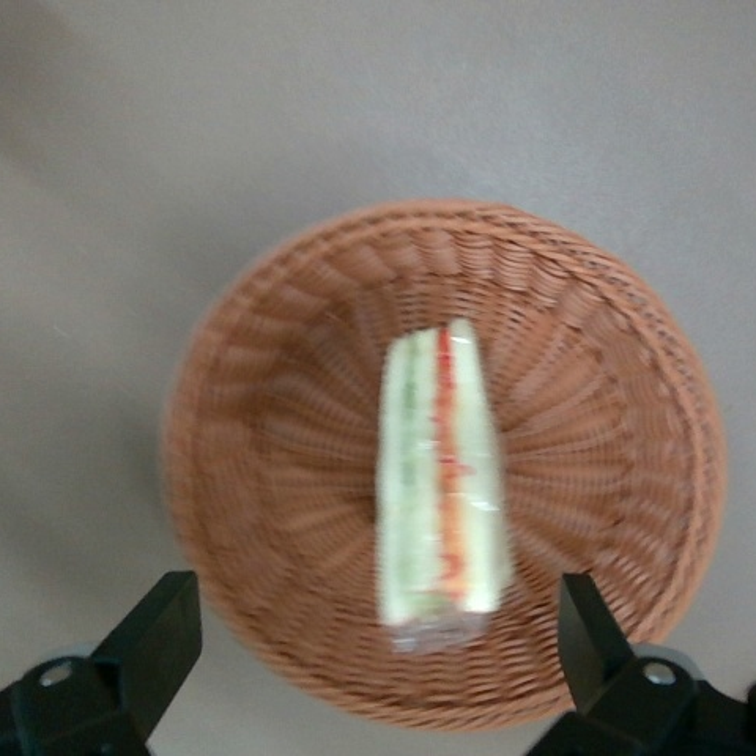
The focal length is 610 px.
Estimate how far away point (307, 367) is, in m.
0.355
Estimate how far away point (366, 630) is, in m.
0.377
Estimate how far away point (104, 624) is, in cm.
41.3
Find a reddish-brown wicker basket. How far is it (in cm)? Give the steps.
Location: (599, 386)
Endpoints: (226, 618), (661, 304)
Apparent span = √((661 − 226)² + (618 − 304)²) = 536 px
Actual span ≈ 28.7 cm
Distance from the camera = focal length × actual span ÷ apparent span = 610 × 28.7 ÷ 536 = 32.7 cm
